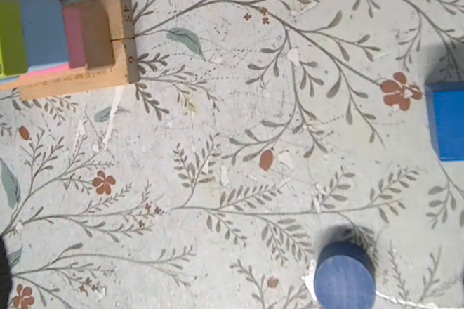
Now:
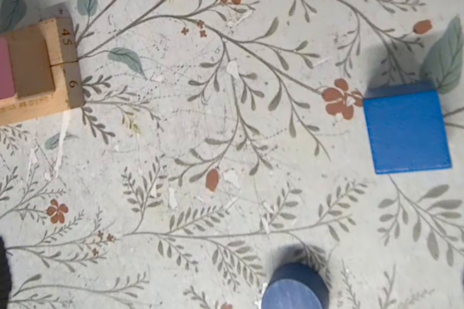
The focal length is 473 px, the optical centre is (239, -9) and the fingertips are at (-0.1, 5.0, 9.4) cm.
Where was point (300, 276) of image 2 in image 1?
[353, 253]
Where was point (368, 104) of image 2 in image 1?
[433, 97]
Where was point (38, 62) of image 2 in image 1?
[102, 36]
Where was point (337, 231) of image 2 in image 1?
[387, 214]
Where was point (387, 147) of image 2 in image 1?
[453, 137]
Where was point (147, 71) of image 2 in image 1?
[206, 52]
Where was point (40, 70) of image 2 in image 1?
[103, 43]
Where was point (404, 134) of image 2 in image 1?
out of view
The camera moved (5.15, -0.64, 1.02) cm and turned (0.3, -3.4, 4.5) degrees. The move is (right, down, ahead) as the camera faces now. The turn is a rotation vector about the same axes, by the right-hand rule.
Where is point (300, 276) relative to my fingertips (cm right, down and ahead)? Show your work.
Match in image 1: (353, 253)
Lens distortion: small
Corrected for the turn = (353, 253) rotated by (-0.3, 3.4, -4.5) degrees = (404, 250)
Parallax in x = 404 − 300 = 104 px
Pixels from centre = 404 − 239 = 165 px
Depth = (focal length × move right − pixels from centre × move ahead) ÷ parallax = (473 × 5.15 − 165 × 1.02) ÷ 104 = (2435.95 − 168.3) ÷ 104 = 2267.65 ÷ 104 = 21.8 cm
Right of the camera ≈ 2.9 cm
Down from the camera ≈ 12.3 cm
From the fingertips = (right, down, depth) − fingertips = (2.9, 12.3, 21.8) − (-0.1, 5.0, 9.4) = (3.0, 7.3, 12.4) cm
Is that point where the fingertips would close? no
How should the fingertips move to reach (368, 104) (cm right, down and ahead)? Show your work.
Match in image 1: (433, 97)
Lens distortion: small
Corrected for the turn = (433, 97) rotated by (-0.3, 3.4, -4.5) degrees = (475, 85)
Parallax in x = 475 − 368 = 107 px
Pixels from centre = 475 − 239 = 236 px
Depth = (focal length × move right − pixels from centre × move ahead) ÷ parallax = (473 × 5.15 − 236 × 1.02) ÷ 107 = (2435.95 − 240.72) ÷ 107 = 2195.23 ÷ 107 = 20.5 cm
Right of the camera ≈ 5.6 cm
Down from the camera ≈ 4.6 cm
From the fingertips = (right, down, depth) − fingertips = (5.6, 4.6, 20.5) − (-0.1, 5.0, 9.4) = (5.7, -0.4, 11.1) cm
Is that point where the fingertips would close? no
